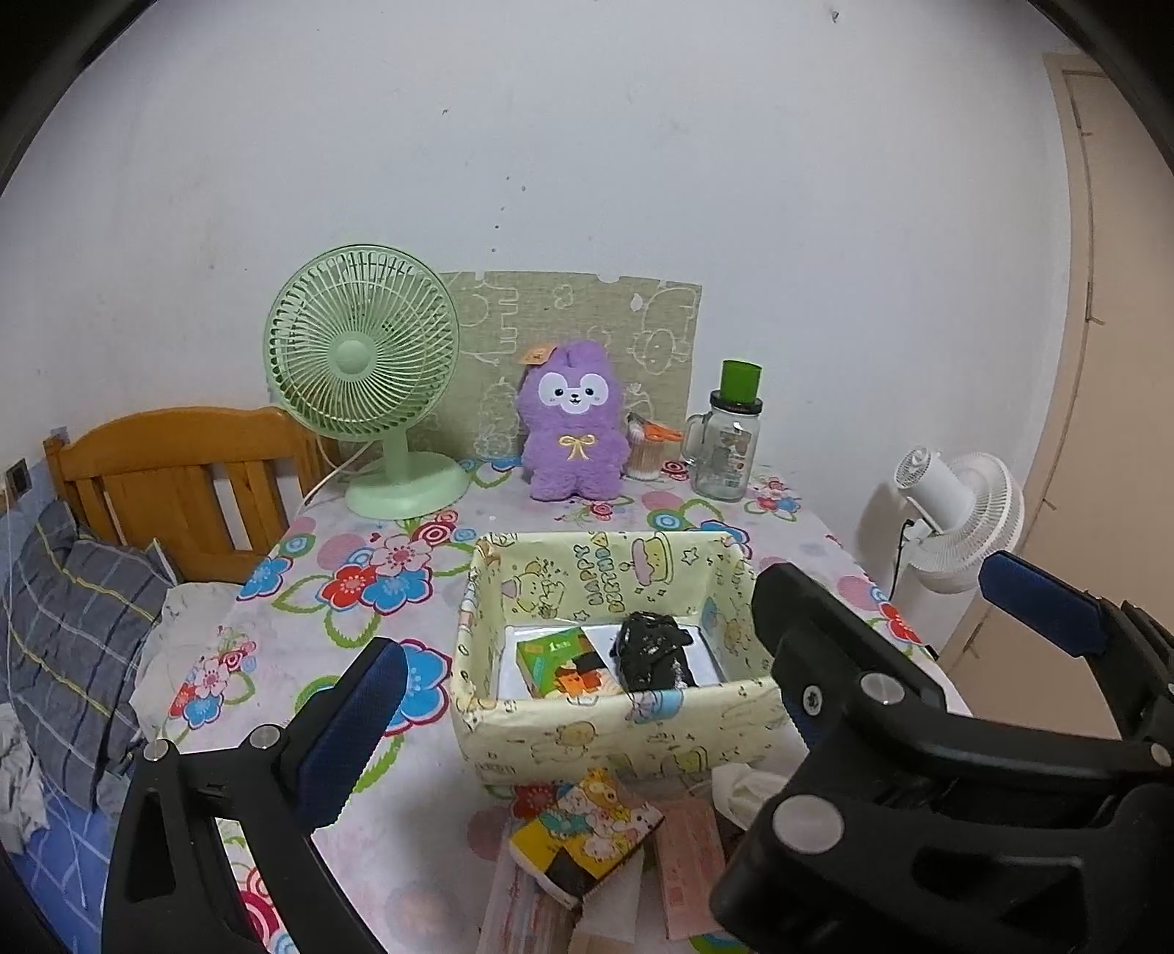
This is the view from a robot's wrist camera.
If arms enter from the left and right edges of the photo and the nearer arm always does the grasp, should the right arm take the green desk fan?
no
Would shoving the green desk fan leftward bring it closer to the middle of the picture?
no
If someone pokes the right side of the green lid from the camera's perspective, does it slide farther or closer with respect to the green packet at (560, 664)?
closer
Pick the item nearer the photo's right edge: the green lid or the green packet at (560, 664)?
the green lid
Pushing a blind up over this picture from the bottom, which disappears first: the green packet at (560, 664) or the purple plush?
the green packet
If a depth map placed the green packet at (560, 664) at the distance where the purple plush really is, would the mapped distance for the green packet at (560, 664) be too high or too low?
too high
